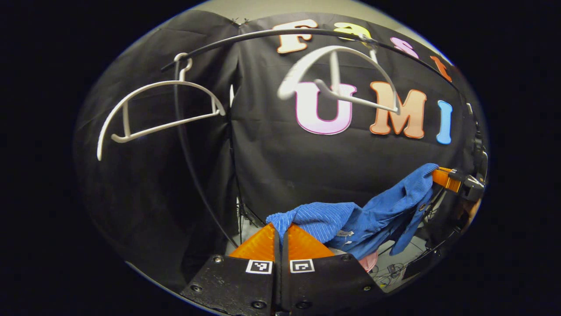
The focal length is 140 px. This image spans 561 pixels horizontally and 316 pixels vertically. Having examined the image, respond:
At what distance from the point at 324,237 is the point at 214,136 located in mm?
696

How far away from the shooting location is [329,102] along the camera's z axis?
1.883 ft

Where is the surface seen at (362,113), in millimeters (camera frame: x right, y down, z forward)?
(378, -246, 532)

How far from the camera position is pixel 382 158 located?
0.56m

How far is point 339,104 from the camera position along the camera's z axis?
55.8cm

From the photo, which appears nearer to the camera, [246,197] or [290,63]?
[290,63]

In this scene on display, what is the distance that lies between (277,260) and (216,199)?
80.0 centimetres

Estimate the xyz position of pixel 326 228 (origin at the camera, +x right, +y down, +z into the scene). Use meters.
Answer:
(0.049, 0.080, 0.127)

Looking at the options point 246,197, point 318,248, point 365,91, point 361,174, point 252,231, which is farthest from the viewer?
point 252,231

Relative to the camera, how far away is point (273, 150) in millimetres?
739

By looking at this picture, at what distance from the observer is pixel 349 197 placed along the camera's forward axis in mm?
683

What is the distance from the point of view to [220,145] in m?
0.71

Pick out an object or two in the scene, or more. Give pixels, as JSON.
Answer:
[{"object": "rail", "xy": [264, 34]}]

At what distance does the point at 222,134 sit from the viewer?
0.71 metres

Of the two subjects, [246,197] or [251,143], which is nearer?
[251,143]

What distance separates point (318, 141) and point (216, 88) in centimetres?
59.0

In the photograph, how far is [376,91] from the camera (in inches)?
17.61

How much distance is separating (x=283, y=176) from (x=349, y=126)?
17.90 inches
